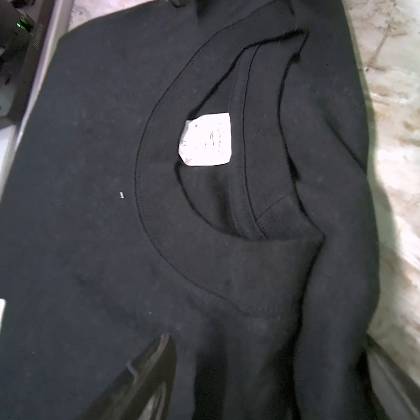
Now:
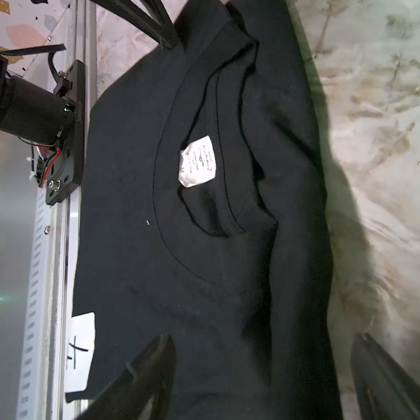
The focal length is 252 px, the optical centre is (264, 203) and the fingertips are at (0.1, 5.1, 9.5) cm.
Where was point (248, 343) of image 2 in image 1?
[271, 382]
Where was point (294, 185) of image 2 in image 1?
[350, 199]
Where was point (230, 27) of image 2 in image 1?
[281, 5]
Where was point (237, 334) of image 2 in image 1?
[256, 367]
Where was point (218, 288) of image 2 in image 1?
[217, 301]
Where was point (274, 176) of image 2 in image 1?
[317, 182]
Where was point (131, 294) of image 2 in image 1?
[75, 284]
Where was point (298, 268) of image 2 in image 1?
[351, 298]
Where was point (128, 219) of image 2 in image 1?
[92, 184]
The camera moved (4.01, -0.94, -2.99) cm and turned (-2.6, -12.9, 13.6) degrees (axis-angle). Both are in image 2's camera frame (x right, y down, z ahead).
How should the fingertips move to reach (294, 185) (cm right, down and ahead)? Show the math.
Same point in image 1: (350, 199)
Lens distortion: small
Without the rotation = (350, 199) rotated by (2.6, 12.9, -13.6) degrees = (414, 157)
Disparity in x = 414 - 294 = 120 px
Pixels from centre = 414 - 264 = 150 px
Depth = (focal length * move right - pixels from centre * move ahead) / disparity = (252 * 4.01 - 150 * (-2.99)) / 120 = (1010.52 - (-448.5)) / 120 = 1459.02 / 120 = 12.2 cm
Right of the camera = (x - centre x) * depth / focal length = (294 - 264) * 12.2 / 252 = 1.5 cm
Down from the camera = (y - centre y) * depth / focal length = (185 - 203) * 12.2 / 252 = -0.9 cm
Offset = (right, down, depth) - fingertips = (1.5, -0.9, 12.2) - (0.1, 5.1, 9.5) = (1.4, -6.0, 2.7) cm
Would closing now pinch that exact spot? no
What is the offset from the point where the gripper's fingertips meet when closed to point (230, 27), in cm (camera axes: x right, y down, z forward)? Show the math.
Same point in image 1: (281, 5)
Lens distortion: small
Without the rotation = (281, 5) rotated by (2.6, 12.9, -13.6) degrees = (289, -24)
Disparity in x = 289 - 230 = 59 px
Pixels from centre = 289 - 264 = 25 px
Depth = (focal length * move right - pixels from centre * move ahead) / disparity = (252 * 4.01 - 25 * (-2.99)) / 59 = (1010.52 - (-74.75)) / 59 = 1085.27 / 59 = 18.4 cm
Right of the camera: about -2.5 cm
Down from the camera: about -12.0 cm
Offset = (right, down, depth) - fingertips = (-2.5, -12.0, 18.4) - (0.1, 5.1, 9.5) = (-2.6, -17.1, 8.9) cm
Would closing now pinch that exact spot? no
